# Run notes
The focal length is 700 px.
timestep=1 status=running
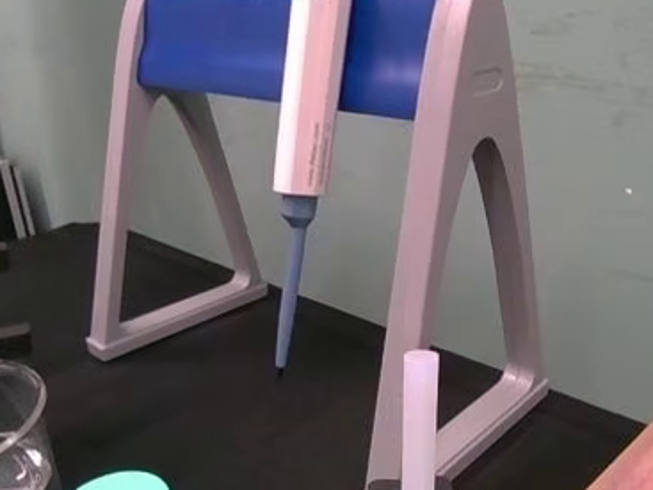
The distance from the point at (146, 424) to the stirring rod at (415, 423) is 357 mm.
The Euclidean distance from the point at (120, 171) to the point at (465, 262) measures 446 mm.
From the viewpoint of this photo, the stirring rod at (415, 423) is 147 mm away.
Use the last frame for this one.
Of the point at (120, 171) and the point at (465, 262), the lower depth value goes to the point at (120, 171).
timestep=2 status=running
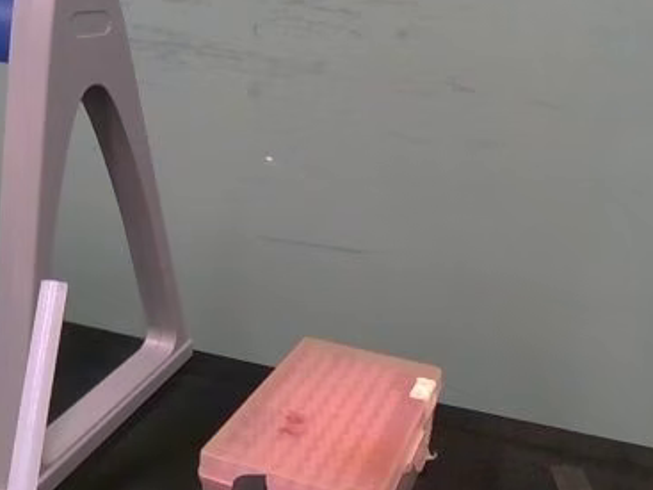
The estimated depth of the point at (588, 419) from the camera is 711 mm.
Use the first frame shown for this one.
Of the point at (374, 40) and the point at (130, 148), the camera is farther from the point at (130, 148).
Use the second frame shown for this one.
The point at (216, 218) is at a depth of 765 mm.
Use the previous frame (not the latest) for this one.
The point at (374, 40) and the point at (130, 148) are 232 mm apart.
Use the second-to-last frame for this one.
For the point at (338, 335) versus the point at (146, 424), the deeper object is the point at (338, 335).
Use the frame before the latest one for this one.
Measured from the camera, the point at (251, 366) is 528 mm away.
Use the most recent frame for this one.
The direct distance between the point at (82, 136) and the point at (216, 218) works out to 169 mm.
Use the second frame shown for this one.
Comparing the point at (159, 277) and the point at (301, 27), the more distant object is the point at (301, 27).
